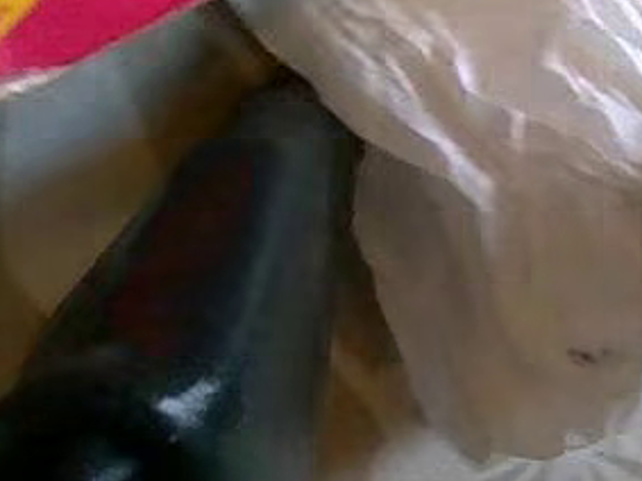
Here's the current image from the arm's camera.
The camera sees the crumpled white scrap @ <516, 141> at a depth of 8.6 cm.
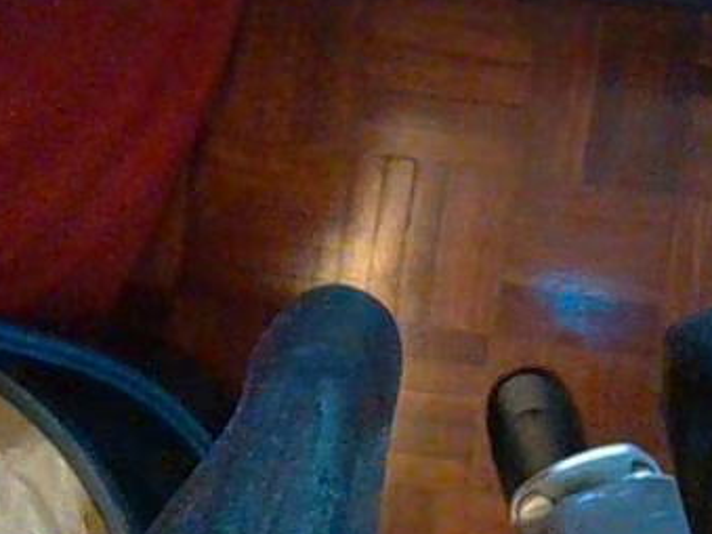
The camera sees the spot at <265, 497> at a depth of 6.3 cm.
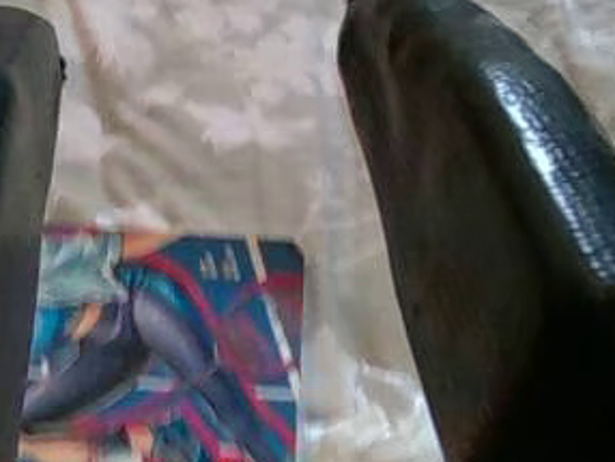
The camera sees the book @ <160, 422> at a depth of 37.6 cm.
